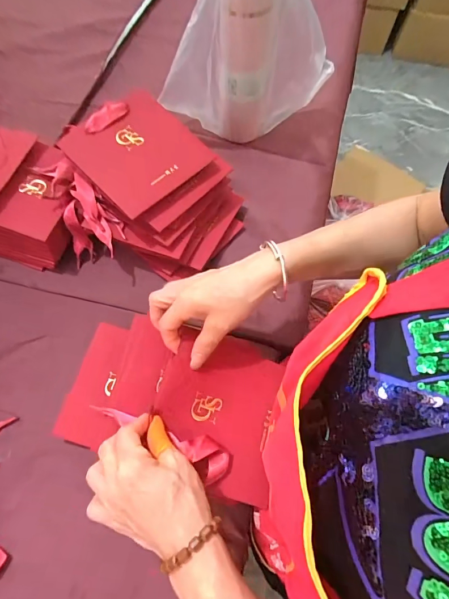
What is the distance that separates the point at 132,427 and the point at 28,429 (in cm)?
19.8

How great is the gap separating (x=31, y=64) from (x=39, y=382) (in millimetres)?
637

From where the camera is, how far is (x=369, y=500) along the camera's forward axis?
15.6 centimetres

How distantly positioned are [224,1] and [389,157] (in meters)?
1.79

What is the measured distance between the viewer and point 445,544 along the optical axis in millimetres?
133

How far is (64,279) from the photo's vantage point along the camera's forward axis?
1.604 ft

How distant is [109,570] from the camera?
1.200 feet

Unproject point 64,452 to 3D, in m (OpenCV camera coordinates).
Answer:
(-0.187, 0.179, 0.406)

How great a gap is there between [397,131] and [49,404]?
2.17 m

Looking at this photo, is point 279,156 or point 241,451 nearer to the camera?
point 241,451

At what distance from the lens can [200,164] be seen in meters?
0.44

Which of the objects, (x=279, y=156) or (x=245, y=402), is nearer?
(x=245, y=402)

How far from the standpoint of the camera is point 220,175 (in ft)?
1.50

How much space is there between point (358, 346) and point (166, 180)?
323 millimetres

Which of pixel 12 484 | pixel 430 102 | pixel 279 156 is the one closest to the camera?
pixel 12 484

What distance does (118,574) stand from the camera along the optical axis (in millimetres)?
364

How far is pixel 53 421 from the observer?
0.42 metres

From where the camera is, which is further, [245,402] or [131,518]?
[245,402]

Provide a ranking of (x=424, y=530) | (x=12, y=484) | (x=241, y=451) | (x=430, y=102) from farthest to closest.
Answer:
(x=430, y=102)
(x=12, y=484)
(x=241, y=451)
(x=424, y=530)

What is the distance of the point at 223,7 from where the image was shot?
1.340ft

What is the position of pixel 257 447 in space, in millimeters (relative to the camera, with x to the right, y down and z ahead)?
(34, 152, 358)

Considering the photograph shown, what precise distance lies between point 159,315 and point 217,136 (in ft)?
1.27

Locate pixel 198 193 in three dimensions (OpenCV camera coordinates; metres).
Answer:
(-0.033, -0.136, 0.447)
